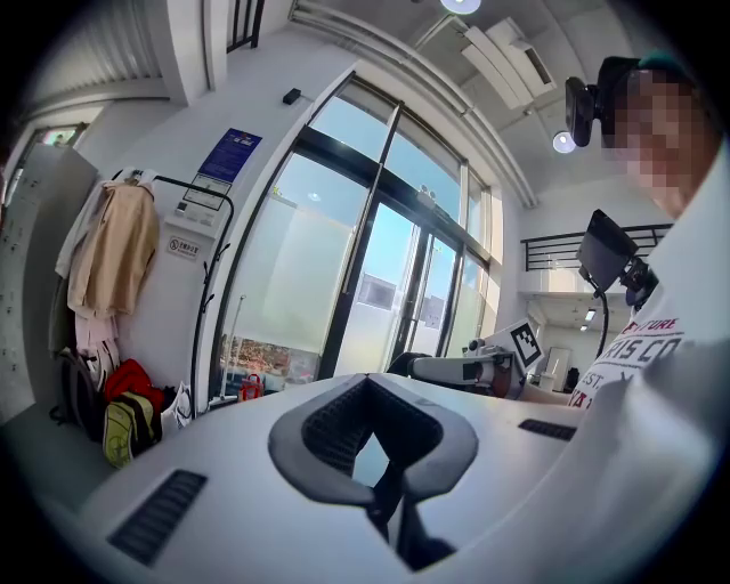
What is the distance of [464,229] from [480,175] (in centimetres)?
204.8

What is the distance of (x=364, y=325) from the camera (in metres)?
1.797

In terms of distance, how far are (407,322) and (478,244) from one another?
2.070 metres

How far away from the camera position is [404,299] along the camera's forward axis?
202.1cm

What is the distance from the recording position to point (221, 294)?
1101 mm

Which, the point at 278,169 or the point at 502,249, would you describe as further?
the point at 502,249

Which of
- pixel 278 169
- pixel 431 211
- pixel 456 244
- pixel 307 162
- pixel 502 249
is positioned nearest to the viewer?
pixel 278 169

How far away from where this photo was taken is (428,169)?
230.4 cm

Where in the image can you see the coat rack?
[208,298]

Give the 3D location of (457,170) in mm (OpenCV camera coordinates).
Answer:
(1840, -2440, 2795)

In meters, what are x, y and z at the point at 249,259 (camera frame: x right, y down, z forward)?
(-1.015, -0.279, 1.311)

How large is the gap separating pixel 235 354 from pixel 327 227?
149.4 cm

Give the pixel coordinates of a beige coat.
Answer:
[114, 258]

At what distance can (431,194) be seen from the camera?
2091mm

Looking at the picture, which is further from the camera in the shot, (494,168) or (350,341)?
(494,168)

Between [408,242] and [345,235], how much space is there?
33.19 inches

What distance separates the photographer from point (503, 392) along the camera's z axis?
161mm

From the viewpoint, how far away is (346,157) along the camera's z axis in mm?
1577

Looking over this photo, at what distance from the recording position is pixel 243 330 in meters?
1.291
